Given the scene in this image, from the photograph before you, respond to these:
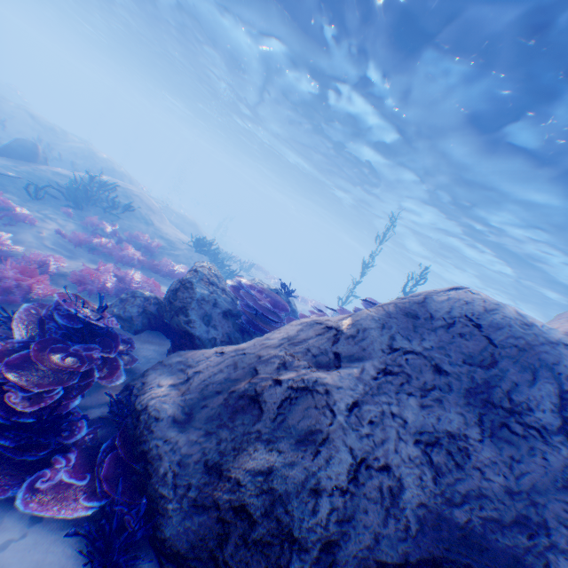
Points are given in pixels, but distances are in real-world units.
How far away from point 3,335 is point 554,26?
41.7 feet

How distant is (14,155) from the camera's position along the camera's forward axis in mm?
11938

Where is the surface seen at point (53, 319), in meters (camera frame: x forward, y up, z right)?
(4.24, -0.54, -3.44)

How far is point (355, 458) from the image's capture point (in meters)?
2.74

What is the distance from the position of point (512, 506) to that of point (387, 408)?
1.31 meters

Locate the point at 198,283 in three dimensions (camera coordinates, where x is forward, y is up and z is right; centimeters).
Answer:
(545, 1, -164)

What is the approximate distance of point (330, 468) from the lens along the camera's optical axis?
2660 millimetres

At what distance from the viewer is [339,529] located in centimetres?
252

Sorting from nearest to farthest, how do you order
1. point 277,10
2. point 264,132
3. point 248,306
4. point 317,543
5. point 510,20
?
1. point 317,543
2. point 248,306
3. point 510,20
4. point 277,10
5. point 264,132

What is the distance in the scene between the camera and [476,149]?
11602 mm

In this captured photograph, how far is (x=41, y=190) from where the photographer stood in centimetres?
1052

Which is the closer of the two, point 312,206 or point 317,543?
point 317,543

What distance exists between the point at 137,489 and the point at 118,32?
3688 cm

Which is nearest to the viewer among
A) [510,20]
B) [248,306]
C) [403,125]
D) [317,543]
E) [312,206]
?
[317,543]

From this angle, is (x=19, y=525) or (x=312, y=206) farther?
(x=312, y=206)

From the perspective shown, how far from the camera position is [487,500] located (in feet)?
8.88

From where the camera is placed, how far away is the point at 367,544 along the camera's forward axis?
99.8 inches

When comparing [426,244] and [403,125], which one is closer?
[403,125]

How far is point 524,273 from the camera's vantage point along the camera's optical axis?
65.5 ft

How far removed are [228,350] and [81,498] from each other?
7.14 ft

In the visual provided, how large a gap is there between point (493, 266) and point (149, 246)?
80.2 feet

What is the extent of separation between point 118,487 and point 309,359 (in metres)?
2.53

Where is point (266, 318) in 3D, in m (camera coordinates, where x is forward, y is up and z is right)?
(6.03, -0.73, -0.37)
